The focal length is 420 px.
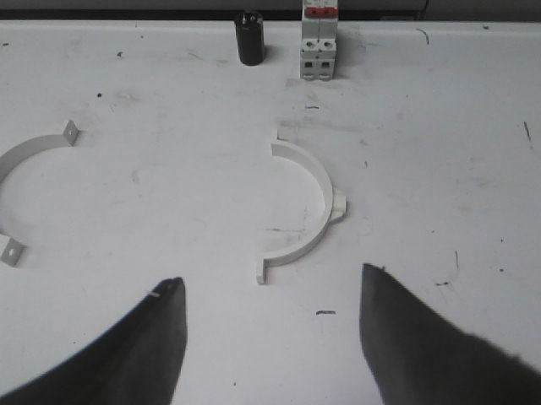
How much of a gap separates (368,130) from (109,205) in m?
0.26

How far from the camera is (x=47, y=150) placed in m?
0.43

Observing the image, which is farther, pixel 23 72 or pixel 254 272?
pixel 23 72

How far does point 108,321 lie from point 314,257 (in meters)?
0.18

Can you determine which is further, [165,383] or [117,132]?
[117,132]

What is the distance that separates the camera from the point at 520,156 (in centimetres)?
39.6

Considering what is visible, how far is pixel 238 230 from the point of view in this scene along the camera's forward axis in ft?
1.23

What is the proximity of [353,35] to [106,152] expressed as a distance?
307 mm

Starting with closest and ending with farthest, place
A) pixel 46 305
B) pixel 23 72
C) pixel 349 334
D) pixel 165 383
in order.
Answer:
1. pixel 165 383
2. pixel 349 334
3. pixel 46 305
4. pixel 23 72

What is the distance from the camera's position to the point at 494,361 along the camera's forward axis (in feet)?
0.23

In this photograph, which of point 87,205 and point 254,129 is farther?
point 254,129

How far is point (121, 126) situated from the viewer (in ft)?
1.44

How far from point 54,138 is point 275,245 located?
24.8 cm

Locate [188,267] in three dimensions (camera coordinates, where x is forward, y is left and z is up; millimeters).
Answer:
(359, 69, -65)

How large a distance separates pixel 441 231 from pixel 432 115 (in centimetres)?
13.0

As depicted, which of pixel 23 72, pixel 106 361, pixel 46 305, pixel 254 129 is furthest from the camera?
pixel 23 72

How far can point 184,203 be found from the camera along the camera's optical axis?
39.0 cm

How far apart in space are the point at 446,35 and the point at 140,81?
13.86 inches

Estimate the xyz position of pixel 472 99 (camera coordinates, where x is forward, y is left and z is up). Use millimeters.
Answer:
(433, -210, 97)

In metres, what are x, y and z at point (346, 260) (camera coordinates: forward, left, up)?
(0.355, -0.067, -0.058)

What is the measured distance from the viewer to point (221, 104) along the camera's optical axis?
17.66 inches

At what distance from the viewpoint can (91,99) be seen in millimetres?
461

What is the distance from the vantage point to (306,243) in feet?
1.15
